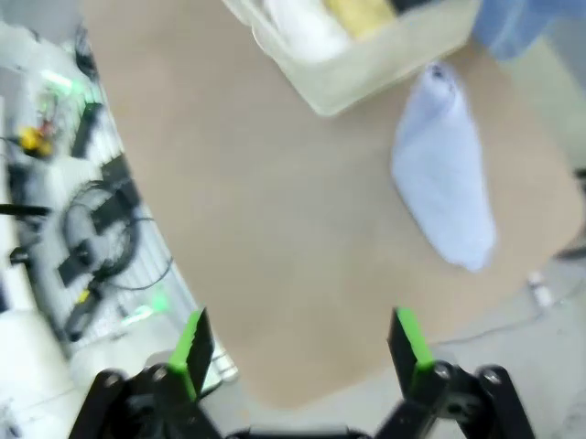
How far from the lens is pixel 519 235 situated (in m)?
0.392

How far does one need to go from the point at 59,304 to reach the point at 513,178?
1.002m

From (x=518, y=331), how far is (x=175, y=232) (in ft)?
4.815

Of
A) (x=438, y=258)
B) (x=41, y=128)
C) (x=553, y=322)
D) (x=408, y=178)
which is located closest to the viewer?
(x=408, y=178)

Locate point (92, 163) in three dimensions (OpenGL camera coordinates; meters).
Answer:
(-0.492, 0.153, -0.699)

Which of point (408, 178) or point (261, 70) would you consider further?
point (261, 70)

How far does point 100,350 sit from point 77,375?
0.201ft

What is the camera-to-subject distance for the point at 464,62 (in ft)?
1.358

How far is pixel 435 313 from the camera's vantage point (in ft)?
1.351

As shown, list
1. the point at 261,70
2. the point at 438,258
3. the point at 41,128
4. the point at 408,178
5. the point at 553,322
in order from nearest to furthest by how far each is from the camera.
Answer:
the point at 408,178 < the point at 438,258 < the point at 261,70 < the point at 41,128 < the point at 553,322

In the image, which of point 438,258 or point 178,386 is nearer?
point 178,386

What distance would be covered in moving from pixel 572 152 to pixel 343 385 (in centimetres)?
155.6

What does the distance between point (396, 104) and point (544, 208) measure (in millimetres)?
267

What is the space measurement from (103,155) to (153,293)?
354 millimetres

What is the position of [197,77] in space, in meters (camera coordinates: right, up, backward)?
(-0.159, 0.245, -0.494)

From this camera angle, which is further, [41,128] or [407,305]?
[41,128]

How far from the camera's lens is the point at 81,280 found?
0.681m

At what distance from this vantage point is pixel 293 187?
0.455 m

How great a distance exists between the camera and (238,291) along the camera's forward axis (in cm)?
46.4

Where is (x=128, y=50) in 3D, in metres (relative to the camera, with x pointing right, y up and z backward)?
(-0.324, 0.343, -0.530)

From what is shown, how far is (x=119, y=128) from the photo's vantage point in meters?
0.520

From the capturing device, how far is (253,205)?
1.527 feet

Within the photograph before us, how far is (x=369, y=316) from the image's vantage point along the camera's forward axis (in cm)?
42.9
